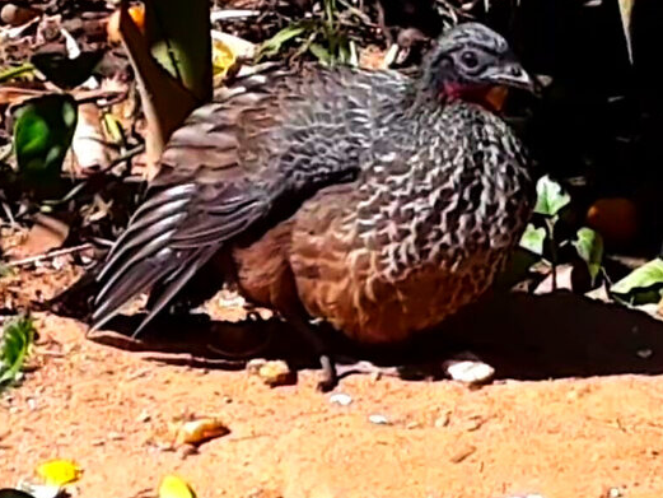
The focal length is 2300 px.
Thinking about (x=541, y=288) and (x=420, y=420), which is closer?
(x=420, y=420)

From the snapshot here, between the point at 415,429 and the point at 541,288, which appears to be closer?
the point at 415,429

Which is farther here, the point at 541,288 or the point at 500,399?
the point at 541,288

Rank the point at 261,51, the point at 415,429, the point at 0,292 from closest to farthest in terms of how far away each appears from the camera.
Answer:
the point at 415,429 → the point at 0,292 → the point at 261,51

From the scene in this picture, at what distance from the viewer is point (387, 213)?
433 cm

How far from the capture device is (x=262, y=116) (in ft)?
14.8

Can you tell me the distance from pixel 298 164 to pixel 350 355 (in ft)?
1.30

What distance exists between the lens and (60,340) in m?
4.45

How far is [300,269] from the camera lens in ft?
14.4

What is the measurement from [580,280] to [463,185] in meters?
0.87

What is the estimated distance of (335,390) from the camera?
4.31m

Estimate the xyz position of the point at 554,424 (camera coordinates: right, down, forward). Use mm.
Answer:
(381, 301, 3921)

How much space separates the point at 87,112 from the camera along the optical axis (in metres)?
5.75

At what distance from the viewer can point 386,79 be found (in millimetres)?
4642

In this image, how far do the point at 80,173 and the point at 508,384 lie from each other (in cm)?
159

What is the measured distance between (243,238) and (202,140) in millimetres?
228

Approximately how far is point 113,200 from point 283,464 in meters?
1.71

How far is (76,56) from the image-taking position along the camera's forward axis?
599 centimetres

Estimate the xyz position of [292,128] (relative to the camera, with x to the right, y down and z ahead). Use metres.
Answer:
(-0.08, -0.23, 4.47)

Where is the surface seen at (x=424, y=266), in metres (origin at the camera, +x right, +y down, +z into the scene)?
(0.17, 0.03, 4.31)

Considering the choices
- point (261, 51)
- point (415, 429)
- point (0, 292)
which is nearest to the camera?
point (415, 429)

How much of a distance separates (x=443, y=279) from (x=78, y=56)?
1941 mm

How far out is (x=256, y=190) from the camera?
14.5 ft
